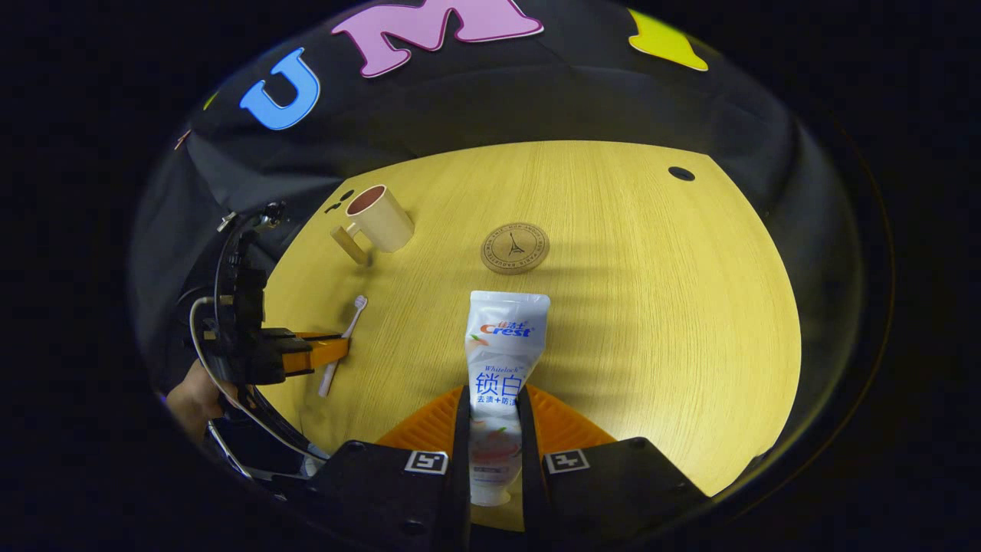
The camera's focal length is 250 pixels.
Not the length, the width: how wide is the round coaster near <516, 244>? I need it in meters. Around 0.091 meters, I'd say.
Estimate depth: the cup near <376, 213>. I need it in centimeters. 32.6 centimeters, roughly.
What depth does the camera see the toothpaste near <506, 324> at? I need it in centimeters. Close to 13.8 centimeters.
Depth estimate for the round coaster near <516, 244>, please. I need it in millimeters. It's roughly 328 millimeters from the lens.
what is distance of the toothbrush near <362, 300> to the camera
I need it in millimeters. About 335 millimeters.
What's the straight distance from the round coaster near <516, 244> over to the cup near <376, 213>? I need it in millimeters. Straight line: 212 millimeters.
